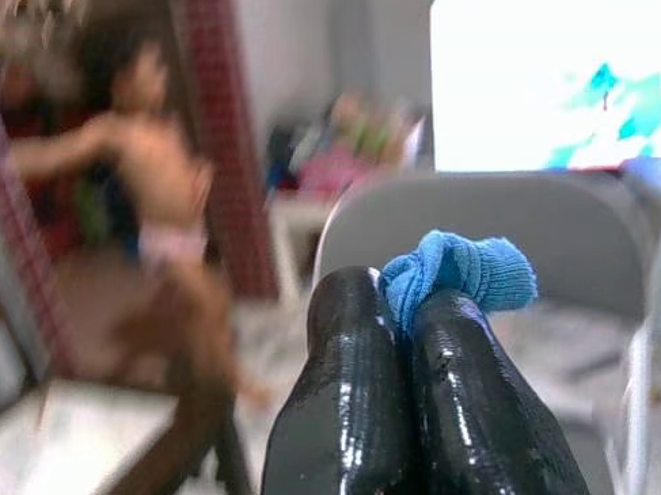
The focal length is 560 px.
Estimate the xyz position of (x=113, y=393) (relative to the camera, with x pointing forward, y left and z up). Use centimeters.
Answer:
(94.8, 37.5, -25.4)

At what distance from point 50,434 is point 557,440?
0.984 metres

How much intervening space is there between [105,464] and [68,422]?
13.9cm

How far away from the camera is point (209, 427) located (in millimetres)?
856

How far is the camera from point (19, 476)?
31.75 inches

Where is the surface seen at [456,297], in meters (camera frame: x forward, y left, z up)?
(0.084, -0.020, -0.008)

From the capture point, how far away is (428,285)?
0.090 metres

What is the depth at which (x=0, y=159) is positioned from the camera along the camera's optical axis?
1.078 metres

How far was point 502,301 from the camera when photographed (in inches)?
3.99

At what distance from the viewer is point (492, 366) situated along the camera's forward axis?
0.065 m

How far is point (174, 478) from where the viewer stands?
790 mm

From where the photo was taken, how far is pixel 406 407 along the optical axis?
0.066 metres

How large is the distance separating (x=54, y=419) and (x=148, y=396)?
0.503 feet

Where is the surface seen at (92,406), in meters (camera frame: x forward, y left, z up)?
(0.926, 0.401, -0.269)

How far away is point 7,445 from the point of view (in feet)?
2.846

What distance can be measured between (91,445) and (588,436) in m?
0.748
